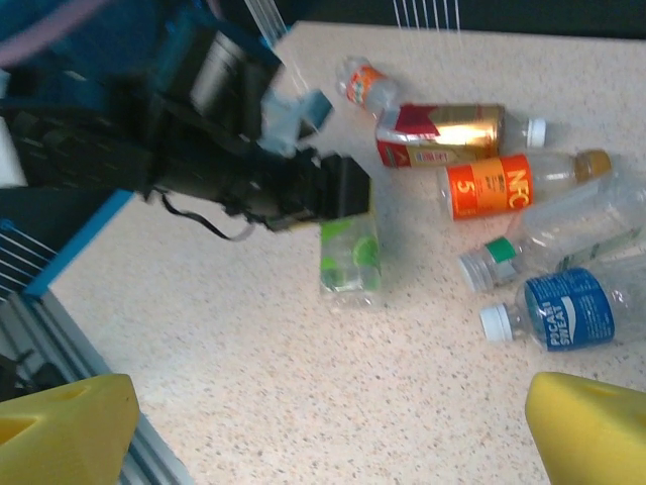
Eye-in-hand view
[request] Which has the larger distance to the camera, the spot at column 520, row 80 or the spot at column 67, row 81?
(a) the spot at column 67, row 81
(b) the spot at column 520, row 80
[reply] (b) the spot at column 520, row 80
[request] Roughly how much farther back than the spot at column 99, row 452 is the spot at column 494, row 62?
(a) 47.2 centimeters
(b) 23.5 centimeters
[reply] (a) 47.2 centimeters
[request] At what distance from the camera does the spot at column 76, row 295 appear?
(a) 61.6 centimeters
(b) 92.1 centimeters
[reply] (a) 61.6 centimeters
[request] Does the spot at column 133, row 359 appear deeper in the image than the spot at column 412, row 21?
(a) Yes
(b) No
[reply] (b) No
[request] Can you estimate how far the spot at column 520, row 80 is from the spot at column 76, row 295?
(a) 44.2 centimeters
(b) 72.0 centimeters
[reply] (b) 72.0 centimeters
